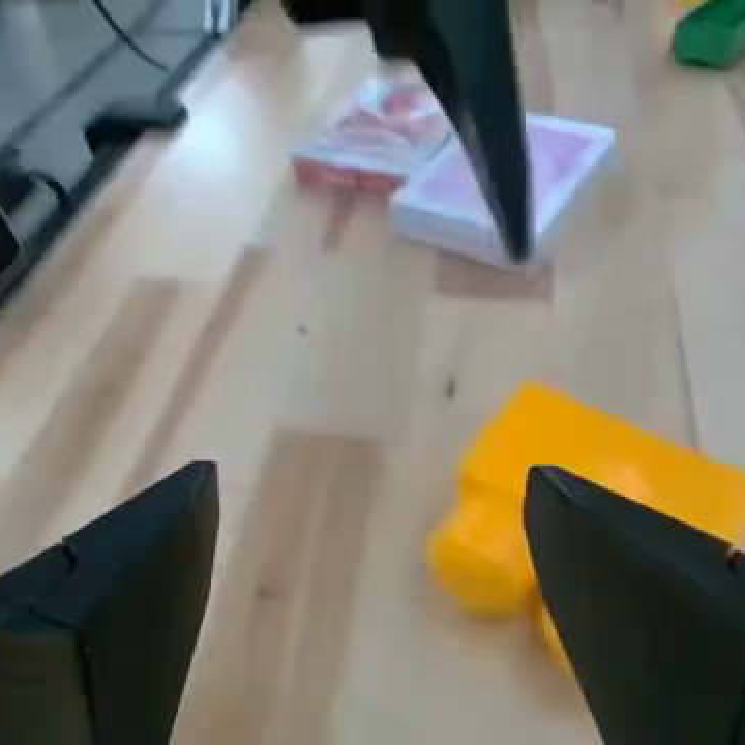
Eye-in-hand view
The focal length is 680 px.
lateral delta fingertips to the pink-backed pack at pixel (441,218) right 4.3 cm
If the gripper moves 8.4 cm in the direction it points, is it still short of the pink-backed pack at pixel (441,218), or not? yes
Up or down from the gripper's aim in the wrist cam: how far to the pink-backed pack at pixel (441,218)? up 1.8 cm
